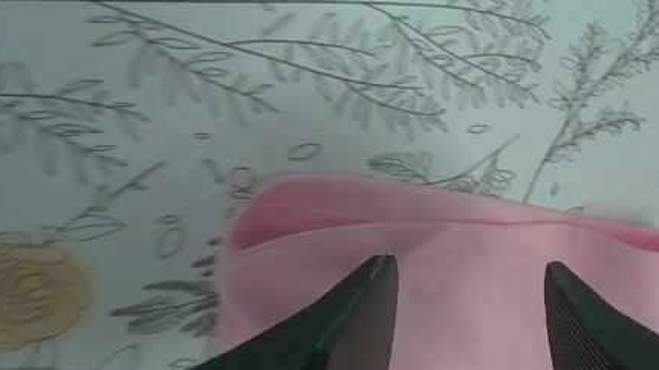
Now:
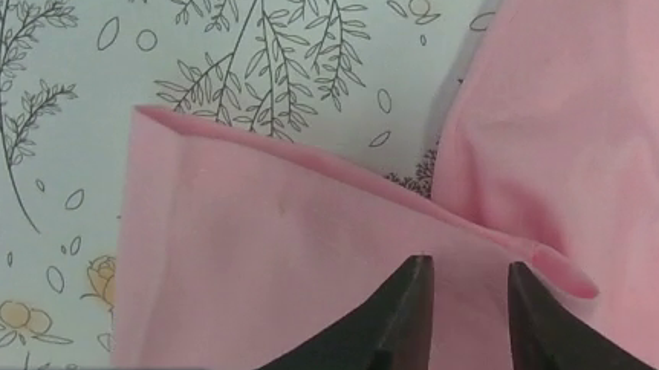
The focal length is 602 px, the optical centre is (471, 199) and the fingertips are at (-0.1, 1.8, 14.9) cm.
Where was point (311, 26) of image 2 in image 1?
out of view
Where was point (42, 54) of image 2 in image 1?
[643, 82]
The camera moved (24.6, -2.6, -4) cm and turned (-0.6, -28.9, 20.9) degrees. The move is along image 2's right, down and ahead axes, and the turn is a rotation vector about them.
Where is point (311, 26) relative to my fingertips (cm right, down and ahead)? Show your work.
In image 1: out of view, so can't triangulate
Depth by eye: about 17.8 cm
Right of the camera = (x - centre x) * depth / focal length = (311 - 471) * 17.8 / 602 = -4.7 cm
Down from the camera = (y - centre y) * depth / focal length = (26 - 199) * 17.8 / 602 = -5.1 cm
Offset = (right, down, depth) - fingertips = (-4.7, -5.1, 17.8) - (-0.1, 1.8, 14.9) = (-4.6, -6.9, 2.9) cm
Between the fingers? no
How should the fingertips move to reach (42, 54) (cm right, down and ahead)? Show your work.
In image 1: (643, 82)
Lens distortion: small
Without the rotation = (643, 82) rotated by (0.6, 28.9, -20.9) degrees = (977, -101)
Shift in x = 977 - 42 = 935 px
Pixels from centre = 977 - 471 = 506 px
Depth = (focal length * move right - pixels from centre * move ahead) / shift = (602 * 24.6 - 506 * (-4)) / 935 = (14809.2 - (-2024)) / 935 = 16833.2 / 935 = 18.0 cm
Right of the camera: about -13.0 cm
Down from the camera: about -4.4 cm
Offset = (right, down, depth) - fingertips = (-13.0, -4.4, 18.0) - (-0.1, 1.8, 14.9) = (-12.9, -6.2, 3.1) cm
Between the fingers? no
